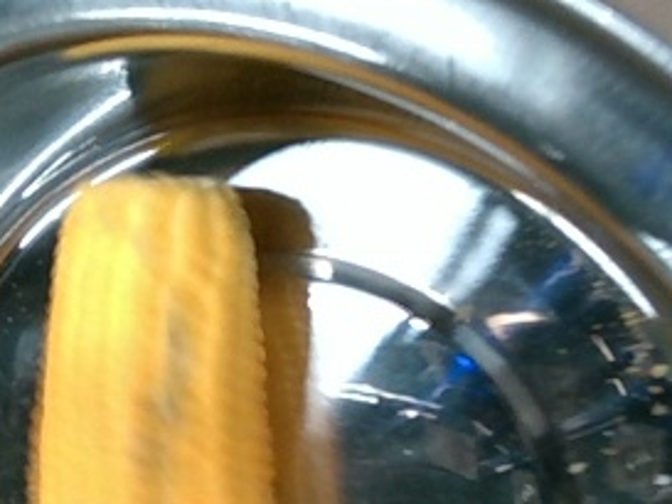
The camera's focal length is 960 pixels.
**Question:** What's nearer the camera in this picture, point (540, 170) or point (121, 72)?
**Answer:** point (540, 170)

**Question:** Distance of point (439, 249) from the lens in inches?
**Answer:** approx. 8.2 inches

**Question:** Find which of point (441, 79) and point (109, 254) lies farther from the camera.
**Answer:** point (109, 254)

